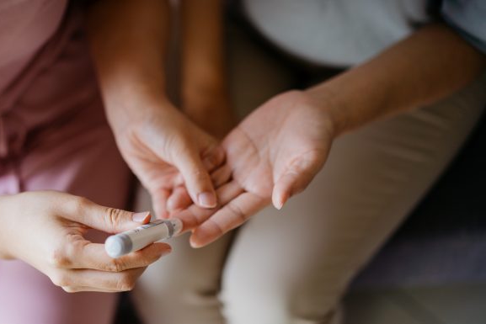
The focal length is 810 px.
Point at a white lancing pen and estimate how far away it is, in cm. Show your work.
Pixel: (141, 236)
Opposite edges: (105, 249), (182, 222)
Span in the image = sqrt((182 - 105)^2 + (249 - 222)^2) = 82 px
Physical span: about 7.8 cm
Distance = focal length * physical span / span in the image = 810 * 7.8 / 82 = 77.0 cm
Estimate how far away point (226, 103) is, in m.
1.111
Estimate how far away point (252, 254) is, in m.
0.999
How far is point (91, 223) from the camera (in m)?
0.820
